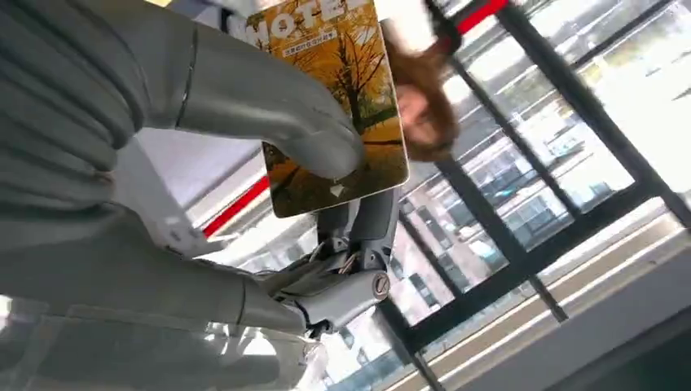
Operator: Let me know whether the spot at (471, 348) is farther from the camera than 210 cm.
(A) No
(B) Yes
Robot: (B) Yes
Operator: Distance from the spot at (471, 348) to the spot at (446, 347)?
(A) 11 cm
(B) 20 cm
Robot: (B) 20 cm
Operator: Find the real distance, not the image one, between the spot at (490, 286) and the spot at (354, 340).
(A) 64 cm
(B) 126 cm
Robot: (B) 126 cm
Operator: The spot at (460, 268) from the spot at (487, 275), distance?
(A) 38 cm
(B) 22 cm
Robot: (B) 22 cm
